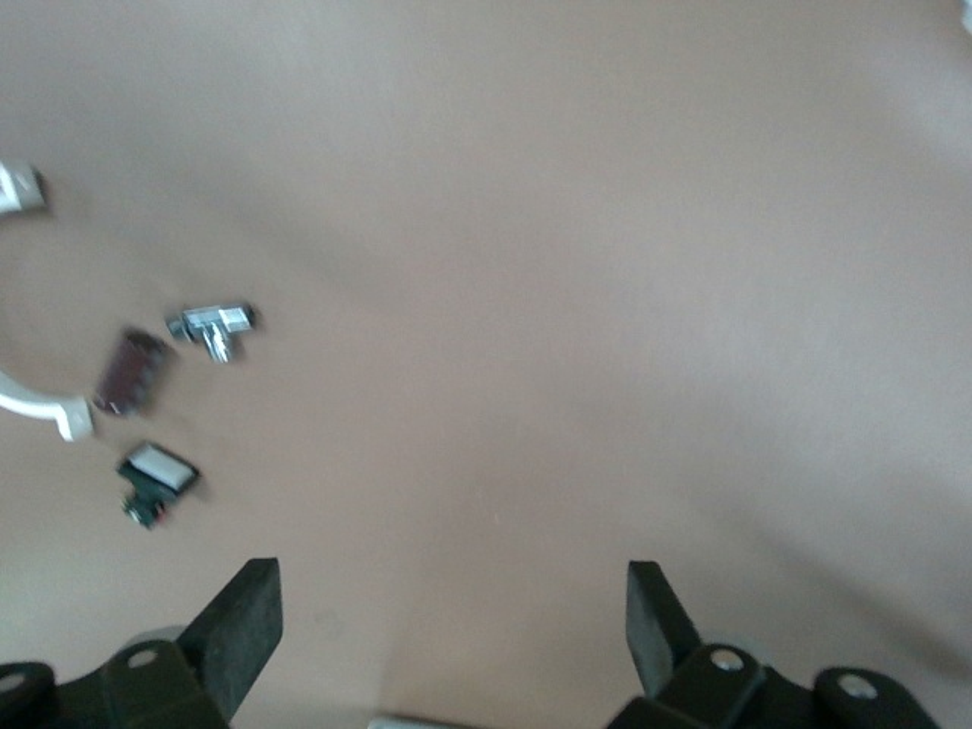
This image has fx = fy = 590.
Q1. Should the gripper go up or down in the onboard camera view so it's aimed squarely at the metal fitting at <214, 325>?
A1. Up

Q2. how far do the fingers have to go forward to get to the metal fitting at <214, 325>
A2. Approx. 26.7 cm

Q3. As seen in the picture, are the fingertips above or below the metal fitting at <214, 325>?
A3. Below

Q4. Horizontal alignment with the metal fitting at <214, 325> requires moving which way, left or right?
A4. Left

